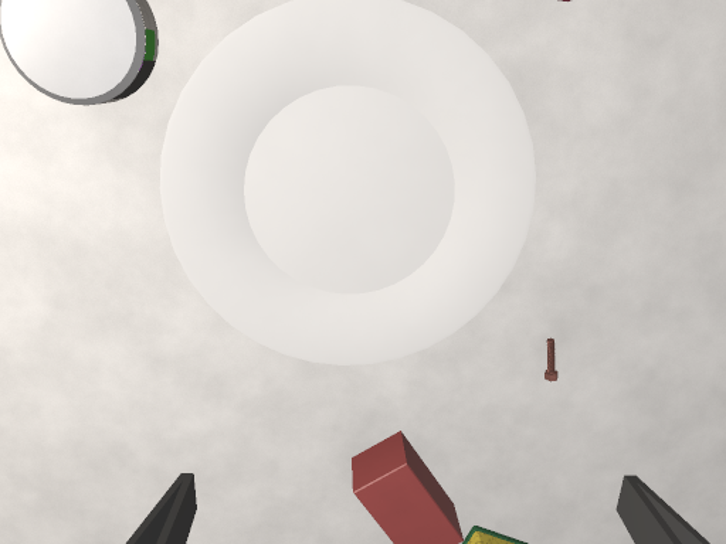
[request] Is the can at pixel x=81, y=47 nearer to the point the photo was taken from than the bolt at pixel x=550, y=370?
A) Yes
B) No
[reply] A
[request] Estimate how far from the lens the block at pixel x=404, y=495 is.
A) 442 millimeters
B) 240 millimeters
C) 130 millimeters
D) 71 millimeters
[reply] A
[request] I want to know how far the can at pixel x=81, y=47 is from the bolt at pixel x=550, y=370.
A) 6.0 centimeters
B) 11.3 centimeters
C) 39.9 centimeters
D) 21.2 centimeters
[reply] C
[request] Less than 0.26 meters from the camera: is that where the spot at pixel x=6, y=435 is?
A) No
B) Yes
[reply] A
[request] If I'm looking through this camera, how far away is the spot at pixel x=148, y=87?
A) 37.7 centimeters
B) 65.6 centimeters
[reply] A
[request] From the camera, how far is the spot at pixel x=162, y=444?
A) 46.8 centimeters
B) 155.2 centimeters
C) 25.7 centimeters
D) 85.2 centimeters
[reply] A
